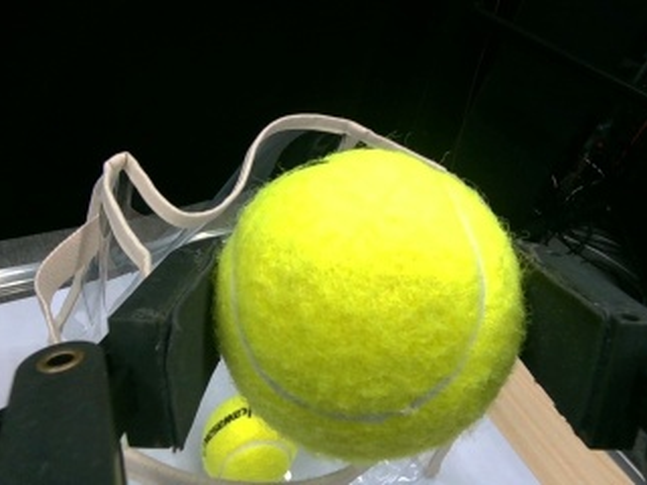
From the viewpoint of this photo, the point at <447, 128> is 138.3 cm away.
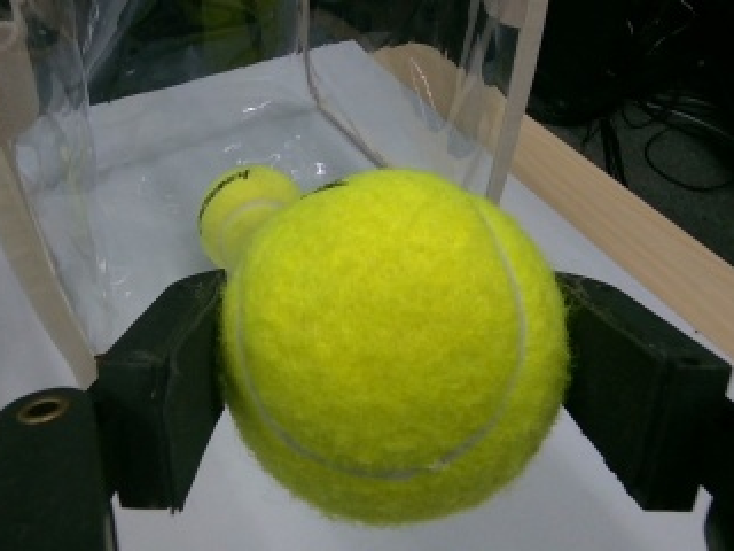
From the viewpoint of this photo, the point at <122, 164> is 36.6 cm away.
